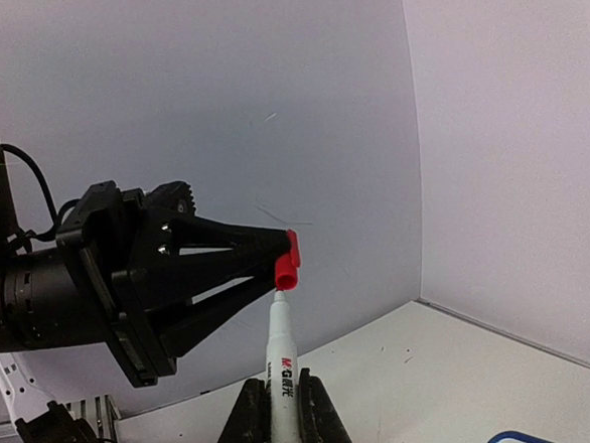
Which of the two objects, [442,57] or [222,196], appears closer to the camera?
[222,196]

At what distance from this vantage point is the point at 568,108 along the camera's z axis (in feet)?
1.48

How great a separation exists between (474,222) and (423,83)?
1.093ft

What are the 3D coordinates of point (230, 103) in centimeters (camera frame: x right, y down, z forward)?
(-10.4, -19.1, 53.2)

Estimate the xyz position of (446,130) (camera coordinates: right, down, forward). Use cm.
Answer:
(33.5, -20.0, 70.1)

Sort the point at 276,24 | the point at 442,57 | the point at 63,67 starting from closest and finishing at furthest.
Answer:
the point at 63,67
the point at 276,24
the point at 442,57

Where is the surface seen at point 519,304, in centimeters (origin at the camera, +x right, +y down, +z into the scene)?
(47.0, 17.3, 61.2)

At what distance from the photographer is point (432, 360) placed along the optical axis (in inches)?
22.86

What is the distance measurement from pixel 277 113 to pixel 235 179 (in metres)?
0.14

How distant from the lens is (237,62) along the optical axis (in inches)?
20.69

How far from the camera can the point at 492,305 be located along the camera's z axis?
67.1cm

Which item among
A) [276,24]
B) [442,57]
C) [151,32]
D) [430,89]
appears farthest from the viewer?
[430,89]

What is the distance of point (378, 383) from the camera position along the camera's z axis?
1.793 ft

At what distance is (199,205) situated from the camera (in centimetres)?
53.2

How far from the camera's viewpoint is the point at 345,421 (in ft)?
0.23

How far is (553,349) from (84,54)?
0.97 m

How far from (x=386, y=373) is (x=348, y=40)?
64.2cm

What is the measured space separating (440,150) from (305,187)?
339 mm

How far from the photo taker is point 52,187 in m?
0.41

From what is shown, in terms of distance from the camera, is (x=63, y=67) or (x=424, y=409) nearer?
(x=63, y=67)

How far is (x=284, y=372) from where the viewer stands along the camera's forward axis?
0.312ft

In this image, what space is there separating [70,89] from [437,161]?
0.73 metres
